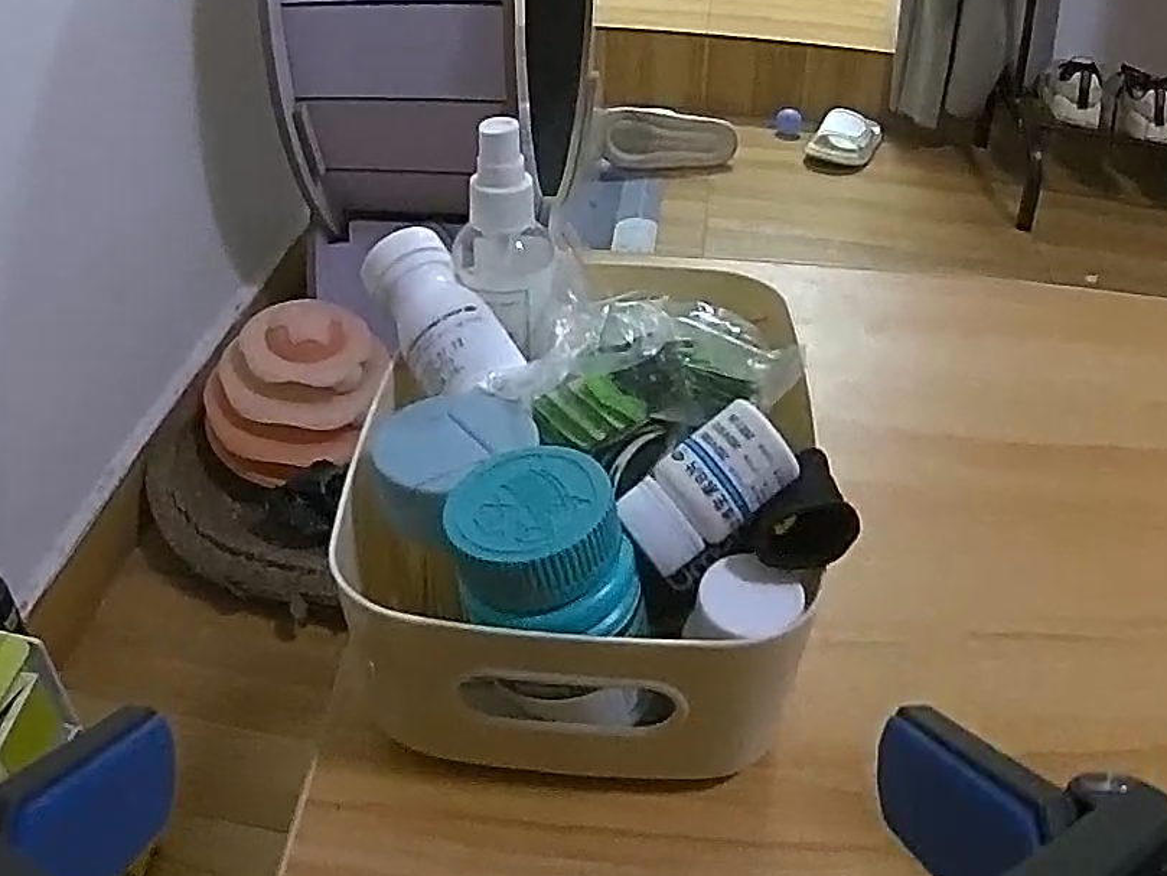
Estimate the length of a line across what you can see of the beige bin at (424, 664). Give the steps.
Actual size ~ 14.1 cm
Edge pixels: (334, 535), (761, 755)
Size in pixels = sqrt((761 - 334)**2 + (755 - 535)**2) = 480 px
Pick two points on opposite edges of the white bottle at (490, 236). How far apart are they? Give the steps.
Actual size ~ 3.4 cm
Edge pixels: (456, 236), (548, 236)
Size in pixels = 548 - 456 = 92 px
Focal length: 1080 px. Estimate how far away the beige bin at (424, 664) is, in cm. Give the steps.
Depth = focal length * actual size / size in pixels = 1080 * 14.1 / 480 = 31.7 cm
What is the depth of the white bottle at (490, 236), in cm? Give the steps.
Depth = focal length * actual size / size in pixels = 1080 * 3.4 / 92 = 39.9 cm
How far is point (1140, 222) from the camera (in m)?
1.82
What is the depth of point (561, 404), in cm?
33.2
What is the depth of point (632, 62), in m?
2.18
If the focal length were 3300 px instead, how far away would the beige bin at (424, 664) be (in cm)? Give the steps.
Depth = focal length * actual size / size in pixels = 3300 * 14.1 / 480 = 96.9 cm
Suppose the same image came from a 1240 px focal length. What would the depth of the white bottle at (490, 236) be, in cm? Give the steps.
Depth = focal length * actual size / size in pixels = 1240 * 3.4 / 92 = 45.8 cm
